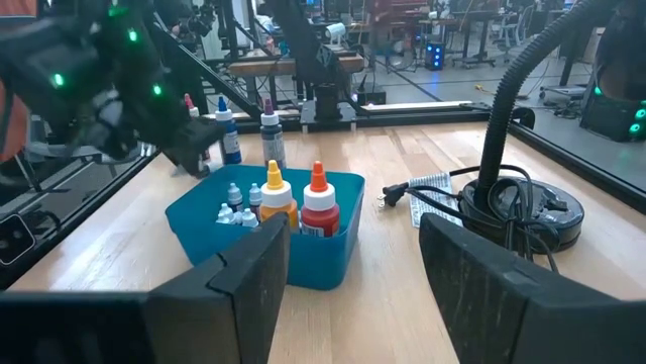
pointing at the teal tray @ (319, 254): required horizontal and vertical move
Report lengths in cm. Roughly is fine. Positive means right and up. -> -2, -10
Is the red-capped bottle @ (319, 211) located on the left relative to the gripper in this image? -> yes
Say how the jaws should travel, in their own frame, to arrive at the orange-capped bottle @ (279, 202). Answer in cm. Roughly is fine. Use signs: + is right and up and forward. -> -5, -6, 16
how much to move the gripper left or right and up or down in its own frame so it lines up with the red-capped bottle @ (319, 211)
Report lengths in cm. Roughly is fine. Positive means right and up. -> -2, -6
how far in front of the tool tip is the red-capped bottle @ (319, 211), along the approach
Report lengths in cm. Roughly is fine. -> 15
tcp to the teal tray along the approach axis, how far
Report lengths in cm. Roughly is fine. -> 14
